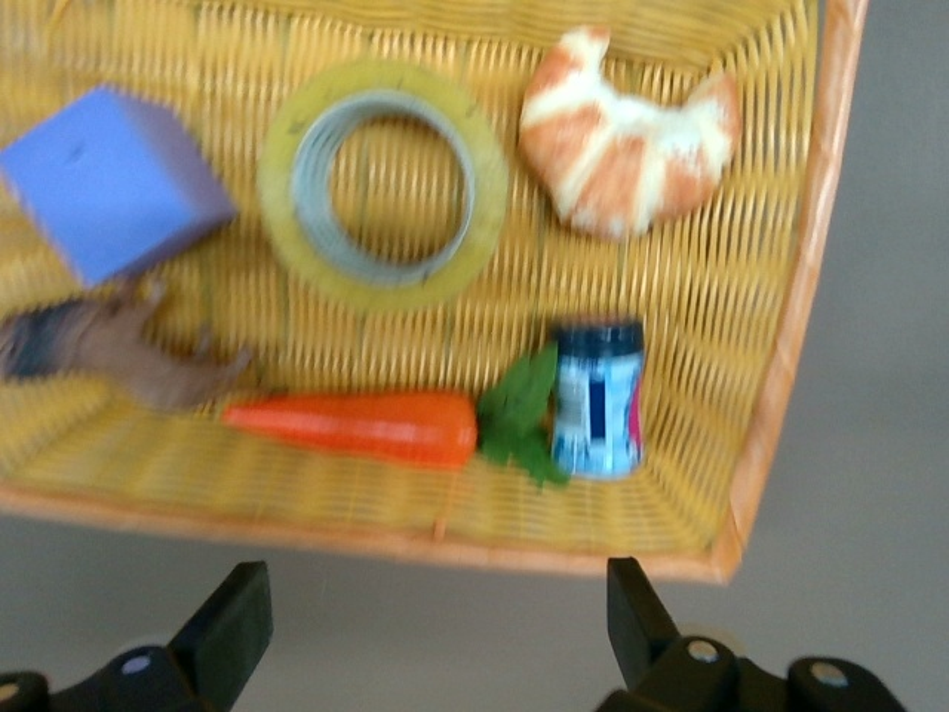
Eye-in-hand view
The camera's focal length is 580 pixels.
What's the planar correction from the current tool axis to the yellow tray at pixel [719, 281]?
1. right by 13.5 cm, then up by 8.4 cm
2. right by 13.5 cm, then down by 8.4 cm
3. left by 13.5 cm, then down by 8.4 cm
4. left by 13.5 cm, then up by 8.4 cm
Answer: 1.
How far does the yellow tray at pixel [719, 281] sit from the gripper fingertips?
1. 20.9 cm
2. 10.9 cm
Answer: 1.
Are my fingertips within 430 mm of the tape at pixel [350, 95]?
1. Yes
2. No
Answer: 1.
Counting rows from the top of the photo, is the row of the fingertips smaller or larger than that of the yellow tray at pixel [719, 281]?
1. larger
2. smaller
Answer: 1.
